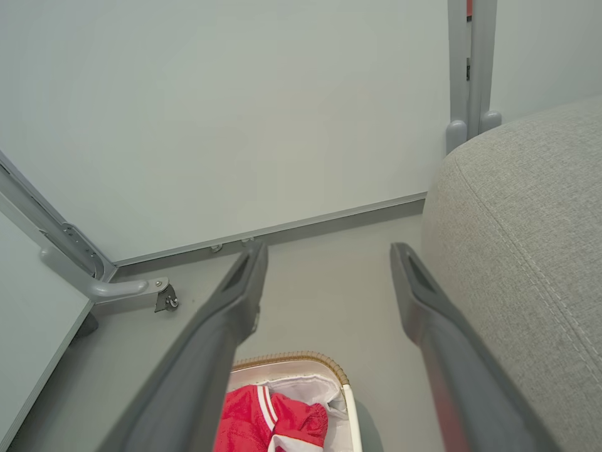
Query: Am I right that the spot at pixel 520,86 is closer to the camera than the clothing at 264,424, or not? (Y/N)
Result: N
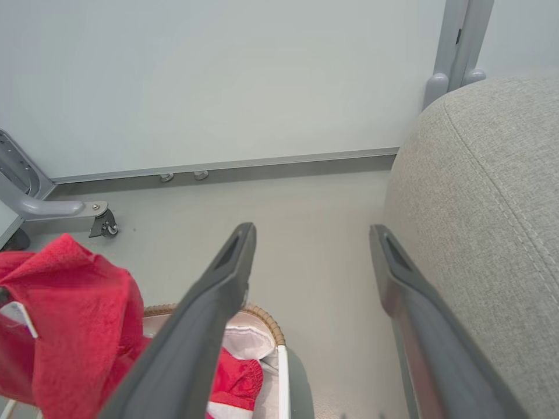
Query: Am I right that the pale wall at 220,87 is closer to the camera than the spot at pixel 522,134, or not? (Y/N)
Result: N
